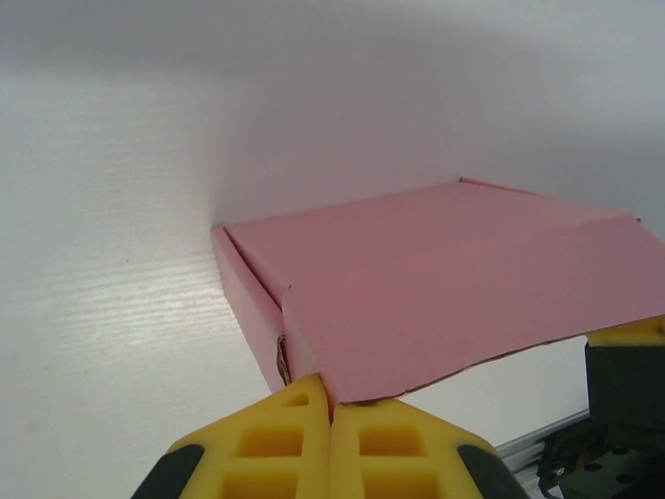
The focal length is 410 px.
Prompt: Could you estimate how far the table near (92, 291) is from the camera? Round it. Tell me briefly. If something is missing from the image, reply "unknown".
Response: From the viewpoint of this photo, the table near (92, 291) is 18 centimetres away.

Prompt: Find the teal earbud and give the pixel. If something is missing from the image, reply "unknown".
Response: unknown

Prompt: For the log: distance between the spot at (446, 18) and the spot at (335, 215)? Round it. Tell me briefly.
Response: As the crow flies, the spot at (446, 18) to the spot at (335, 215) is 12 centimetres.

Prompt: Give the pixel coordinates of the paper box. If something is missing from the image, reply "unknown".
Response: (447, 281)

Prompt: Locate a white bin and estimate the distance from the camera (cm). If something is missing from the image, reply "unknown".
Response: unknown

